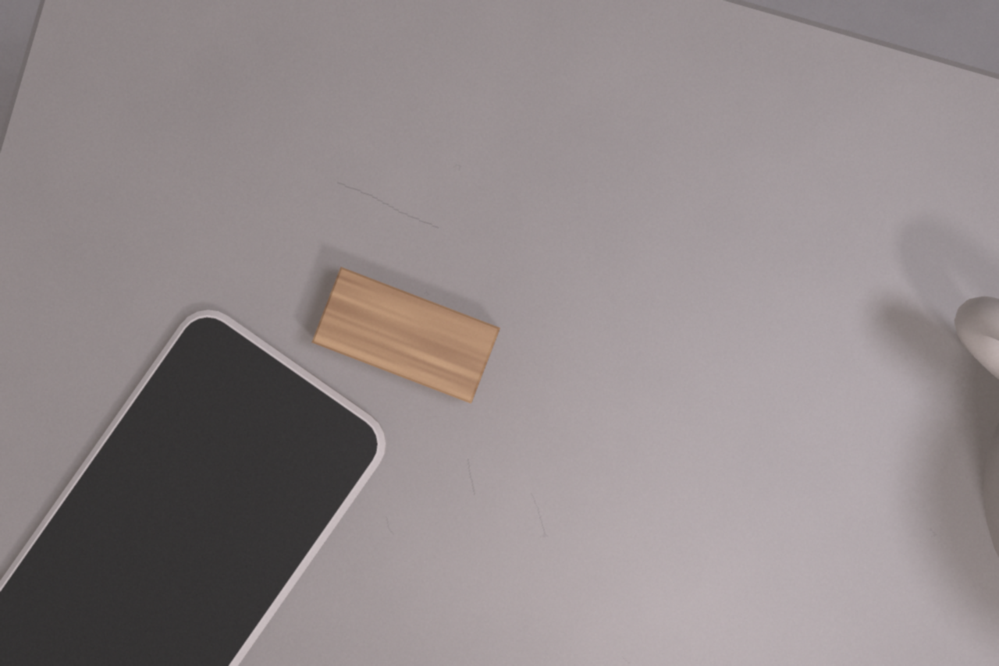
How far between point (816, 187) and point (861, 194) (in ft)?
0.042

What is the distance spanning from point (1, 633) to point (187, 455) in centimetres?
7.2

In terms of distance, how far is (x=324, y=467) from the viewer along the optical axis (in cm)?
46.3

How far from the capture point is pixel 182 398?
18.25 inches

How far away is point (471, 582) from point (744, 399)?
9.4 centimetres

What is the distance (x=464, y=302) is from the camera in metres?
0.472

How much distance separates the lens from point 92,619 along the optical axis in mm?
463

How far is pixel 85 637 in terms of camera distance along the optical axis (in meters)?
0.463

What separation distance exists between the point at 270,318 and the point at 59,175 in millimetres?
73

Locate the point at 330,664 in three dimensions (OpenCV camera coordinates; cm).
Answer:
(-4.8, 9.4, 47.1)

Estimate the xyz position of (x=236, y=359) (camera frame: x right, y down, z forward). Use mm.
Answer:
(-74, 7, 464)

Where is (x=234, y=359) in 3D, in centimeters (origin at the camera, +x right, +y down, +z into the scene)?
(-7.4, 0.8, 46.4)

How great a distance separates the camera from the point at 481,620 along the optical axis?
471 millimetres

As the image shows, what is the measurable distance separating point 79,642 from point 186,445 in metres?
0.063

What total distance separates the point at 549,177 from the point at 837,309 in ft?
0.296

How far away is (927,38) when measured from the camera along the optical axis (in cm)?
132.7

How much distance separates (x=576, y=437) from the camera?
47.2cm

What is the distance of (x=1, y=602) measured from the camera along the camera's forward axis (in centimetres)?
46.3
